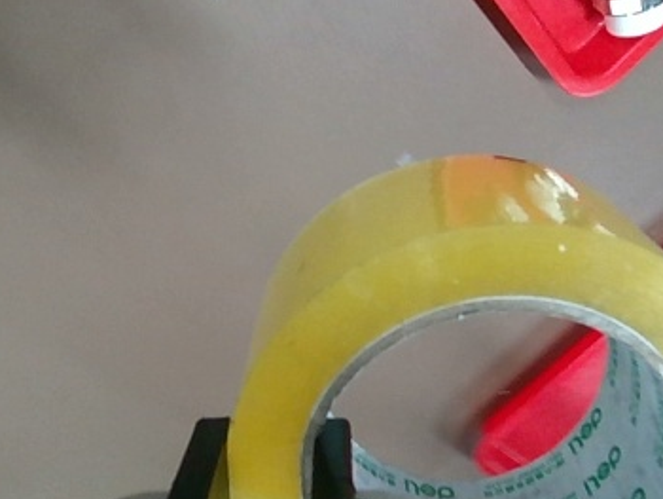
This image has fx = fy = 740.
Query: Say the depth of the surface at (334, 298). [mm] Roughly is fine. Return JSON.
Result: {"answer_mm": 133}
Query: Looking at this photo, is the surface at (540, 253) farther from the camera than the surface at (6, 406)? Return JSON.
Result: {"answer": false}
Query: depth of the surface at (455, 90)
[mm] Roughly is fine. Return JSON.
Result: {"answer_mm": 519}
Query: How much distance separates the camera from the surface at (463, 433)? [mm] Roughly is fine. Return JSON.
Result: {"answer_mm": 735}
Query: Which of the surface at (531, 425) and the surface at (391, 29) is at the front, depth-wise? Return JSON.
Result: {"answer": "surface at (391, 29)"}
